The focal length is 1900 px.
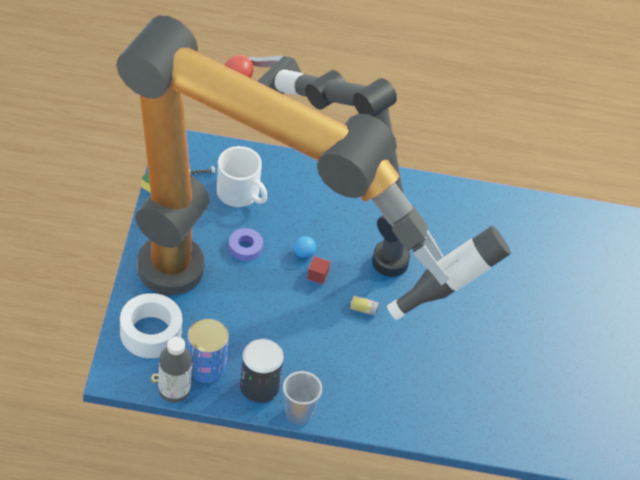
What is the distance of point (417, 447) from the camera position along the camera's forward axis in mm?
3513

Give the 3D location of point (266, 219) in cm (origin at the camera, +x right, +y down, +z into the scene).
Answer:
(-10.7, -4.1, 381.3)

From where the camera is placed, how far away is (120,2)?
5.380 m

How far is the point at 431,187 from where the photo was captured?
12.796ft

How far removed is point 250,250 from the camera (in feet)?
12.262

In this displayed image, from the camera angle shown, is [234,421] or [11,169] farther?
[11,169]

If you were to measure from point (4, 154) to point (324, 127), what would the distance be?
1.968m

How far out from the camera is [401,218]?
3251 millimetres

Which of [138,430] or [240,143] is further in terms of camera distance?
[138,430]

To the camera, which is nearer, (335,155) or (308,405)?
(335,155)

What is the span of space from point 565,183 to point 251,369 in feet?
6.104

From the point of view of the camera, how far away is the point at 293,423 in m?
3.522

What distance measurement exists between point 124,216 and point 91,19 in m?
0.710

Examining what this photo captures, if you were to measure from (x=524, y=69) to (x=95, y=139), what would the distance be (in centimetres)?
122.6

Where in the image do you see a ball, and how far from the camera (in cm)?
(305,247), 373.0 cm

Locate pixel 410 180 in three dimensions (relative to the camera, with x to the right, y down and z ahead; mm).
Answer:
(186, -122, 3907)

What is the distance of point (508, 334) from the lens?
3688mm

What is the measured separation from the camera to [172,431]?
14.845 feet
